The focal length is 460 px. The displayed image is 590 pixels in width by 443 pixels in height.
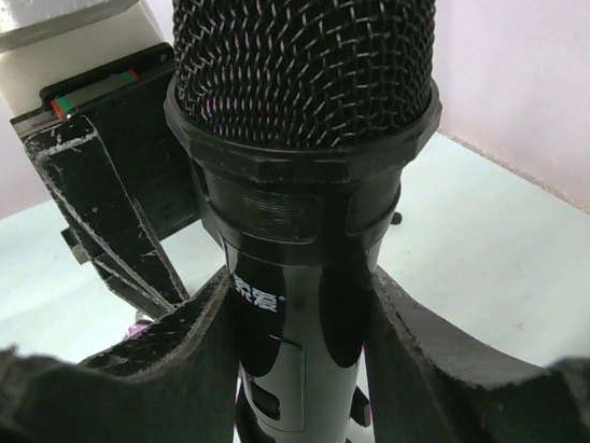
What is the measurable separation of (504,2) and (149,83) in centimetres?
53.6

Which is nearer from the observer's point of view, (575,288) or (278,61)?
(278,61)

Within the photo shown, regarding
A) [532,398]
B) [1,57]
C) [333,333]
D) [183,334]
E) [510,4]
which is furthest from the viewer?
[510,4]

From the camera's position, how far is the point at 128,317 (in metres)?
0.489

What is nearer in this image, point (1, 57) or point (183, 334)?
point (183, 334)

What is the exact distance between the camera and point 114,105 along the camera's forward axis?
157 millimetres

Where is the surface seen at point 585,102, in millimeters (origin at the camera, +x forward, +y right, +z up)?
(518, 331, 135)

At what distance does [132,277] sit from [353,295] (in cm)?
10.7

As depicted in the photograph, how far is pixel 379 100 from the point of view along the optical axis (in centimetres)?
7.0

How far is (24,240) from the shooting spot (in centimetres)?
59.6

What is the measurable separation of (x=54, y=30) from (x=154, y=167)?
6.6 cm

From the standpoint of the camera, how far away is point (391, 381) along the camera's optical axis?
3.69 inches

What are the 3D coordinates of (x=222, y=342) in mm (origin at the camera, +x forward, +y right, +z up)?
(101, -16, -26)

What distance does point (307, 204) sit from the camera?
0.079 m

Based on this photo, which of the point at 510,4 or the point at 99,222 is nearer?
the point at 99,222

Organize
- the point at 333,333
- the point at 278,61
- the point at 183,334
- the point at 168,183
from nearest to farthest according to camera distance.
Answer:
the point at 278,61, the point at 183,334, the point at 333,333, the point at 168,183

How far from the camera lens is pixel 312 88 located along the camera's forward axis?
0.068 m

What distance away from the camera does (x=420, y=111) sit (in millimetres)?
78

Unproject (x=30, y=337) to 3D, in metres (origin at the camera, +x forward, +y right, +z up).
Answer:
(0.480, -0.273, -0.120)

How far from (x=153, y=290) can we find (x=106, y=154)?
5.7 centimetres

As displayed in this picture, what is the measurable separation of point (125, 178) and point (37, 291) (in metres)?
0.426

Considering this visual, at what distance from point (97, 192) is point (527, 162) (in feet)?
1.974

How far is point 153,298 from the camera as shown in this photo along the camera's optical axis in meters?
0.186
